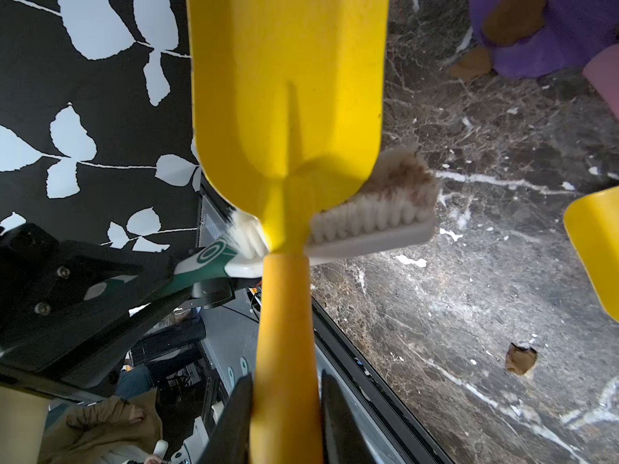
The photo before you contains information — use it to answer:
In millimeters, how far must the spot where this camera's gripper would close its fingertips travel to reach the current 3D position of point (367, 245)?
61

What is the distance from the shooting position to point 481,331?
0.237 m

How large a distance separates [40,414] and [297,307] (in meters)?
0.163

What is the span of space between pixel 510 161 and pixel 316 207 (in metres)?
0.181

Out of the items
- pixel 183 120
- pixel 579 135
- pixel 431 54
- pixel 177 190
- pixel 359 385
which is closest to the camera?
pixel 579 135

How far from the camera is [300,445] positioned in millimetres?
66

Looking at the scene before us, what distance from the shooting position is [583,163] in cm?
18.5

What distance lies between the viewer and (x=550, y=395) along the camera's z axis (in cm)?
21.0

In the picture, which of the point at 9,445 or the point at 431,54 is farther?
the point at 431,54

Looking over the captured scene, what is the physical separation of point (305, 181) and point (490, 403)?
258 mm

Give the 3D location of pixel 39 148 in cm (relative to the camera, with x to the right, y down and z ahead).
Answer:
(-48.1, -13.9, 41.7)

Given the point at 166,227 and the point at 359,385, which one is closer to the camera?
the point at 359,385

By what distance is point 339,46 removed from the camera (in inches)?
4.15

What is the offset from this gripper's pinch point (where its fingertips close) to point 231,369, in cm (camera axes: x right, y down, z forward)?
(-20.0, 28.9, 57.4)

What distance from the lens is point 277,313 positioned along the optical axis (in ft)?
0.282

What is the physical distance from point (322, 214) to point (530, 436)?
0.258 meters

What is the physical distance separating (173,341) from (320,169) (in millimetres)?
786

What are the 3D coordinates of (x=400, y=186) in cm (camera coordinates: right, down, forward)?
(3.7, -1.8, 11.4)

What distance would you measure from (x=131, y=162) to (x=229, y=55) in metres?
0.559

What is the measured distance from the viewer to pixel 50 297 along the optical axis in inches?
4.65

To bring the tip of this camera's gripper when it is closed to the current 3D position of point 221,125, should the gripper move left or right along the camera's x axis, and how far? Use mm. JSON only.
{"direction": "left", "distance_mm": 25}

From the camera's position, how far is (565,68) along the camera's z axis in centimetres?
18.5

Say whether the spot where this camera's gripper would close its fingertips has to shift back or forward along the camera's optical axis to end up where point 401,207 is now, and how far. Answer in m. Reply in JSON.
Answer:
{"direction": "forward", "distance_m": 0.019}

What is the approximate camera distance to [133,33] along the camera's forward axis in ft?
1.405

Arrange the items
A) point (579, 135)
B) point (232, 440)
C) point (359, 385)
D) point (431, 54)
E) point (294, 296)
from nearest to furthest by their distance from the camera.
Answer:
point (232, 440), point (294, 296), point (579, 135), point (431, 54), point (359, 385)

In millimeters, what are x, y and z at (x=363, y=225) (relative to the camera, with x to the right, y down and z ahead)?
(22, -2, 112)
